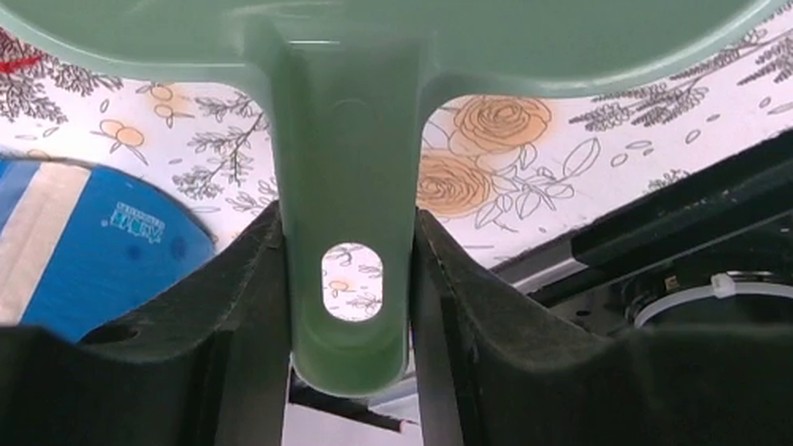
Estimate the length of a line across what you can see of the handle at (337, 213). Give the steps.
Physical size: about 2.4 cm
Edges: (283, 213), (413, 213)
Size in the image = 413 - 283 = 130 px
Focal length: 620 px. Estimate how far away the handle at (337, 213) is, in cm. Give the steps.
Depth = focal length * physical size / size in the image = 620 * 2.4 / 130 = 11.4 cm
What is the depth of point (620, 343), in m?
0.035
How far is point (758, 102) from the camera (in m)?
0.163
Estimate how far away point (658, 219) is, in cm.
22.3
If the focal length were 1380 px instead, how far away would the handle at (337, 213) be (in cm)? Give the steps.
Depth = focal length * physical size / size in the image = 1380 * 2.4 / 130 = 25.5 cm
